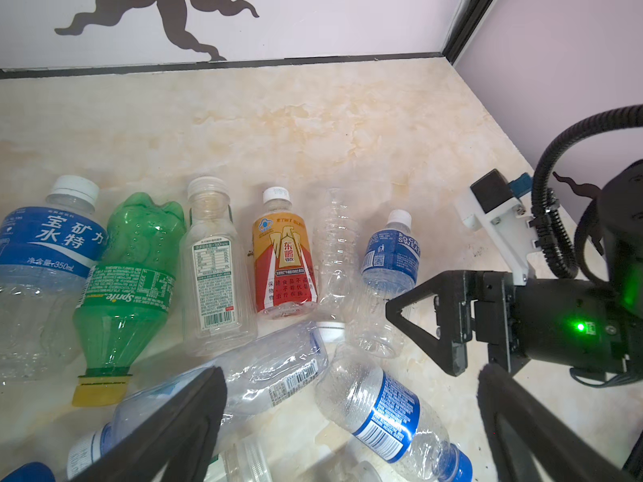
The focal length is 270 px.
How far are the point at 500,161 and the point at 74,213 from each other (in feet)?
2.052

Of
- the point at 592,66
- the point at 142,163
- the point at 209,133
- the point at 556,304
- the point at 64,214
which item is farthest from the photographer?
the point at 592,66

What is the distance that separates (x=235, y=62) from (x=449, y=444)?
57.7 cm

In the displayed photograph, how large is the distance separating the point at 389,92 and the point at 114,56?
0.435 metres

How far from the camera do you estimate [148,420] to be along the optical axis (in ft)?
0.242

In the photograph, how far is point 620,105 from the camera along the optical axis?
0.408 metres

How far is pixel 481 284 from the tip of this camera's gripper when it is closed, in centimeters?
14.2

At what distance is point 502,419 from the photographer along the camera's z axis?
77mm

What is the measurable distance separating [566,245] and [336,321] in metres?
0.209

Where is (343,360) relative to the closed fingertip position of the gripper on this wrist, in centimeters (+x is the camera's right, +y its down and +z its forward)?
(1.4, 6.1, 16.8)

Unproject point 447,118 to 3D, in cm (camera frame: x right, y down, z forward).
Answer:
(25.7, -23.1, 51.0)

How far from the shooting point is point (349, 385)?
0.805 feet

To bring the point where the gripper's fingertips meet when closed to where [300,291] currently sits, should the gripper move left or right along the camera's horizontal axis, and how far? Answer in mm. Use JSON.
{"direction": "left", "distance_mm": 27}

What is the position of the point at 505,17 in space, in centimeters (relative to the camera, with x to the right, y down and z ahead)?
(39.8, -45.2, 52.2)

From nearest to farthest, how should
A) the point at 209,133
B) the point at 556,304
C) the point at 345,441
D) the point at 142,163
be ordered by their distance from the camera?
the point at 556,304
the point at 345,441
the point at 142,163
the point at 209,133

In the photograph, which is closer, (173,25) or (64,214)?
(64,214)

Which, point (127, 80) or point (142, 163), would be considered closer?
point (142, 163)

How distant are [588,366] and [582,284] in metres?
0.049

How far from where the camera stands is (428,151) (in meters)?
0.459

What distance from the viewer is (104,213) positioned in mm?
309

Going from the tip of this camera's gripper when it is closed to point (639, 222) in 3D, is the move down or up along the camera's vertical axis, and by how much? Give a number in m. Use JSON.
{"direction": "up", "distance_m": 0.054}

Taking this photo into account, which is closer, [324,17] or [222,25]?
[222,25]

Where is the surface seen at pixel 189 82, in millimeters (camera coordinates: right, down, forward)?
(-190, -217, 406)

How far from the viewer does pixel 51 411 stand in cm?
24.2

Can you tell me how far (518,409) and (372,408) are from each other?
0.185 meters

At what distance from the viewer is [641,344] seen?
0.445 feet

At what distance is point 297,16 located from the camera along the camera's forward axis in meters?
0.459
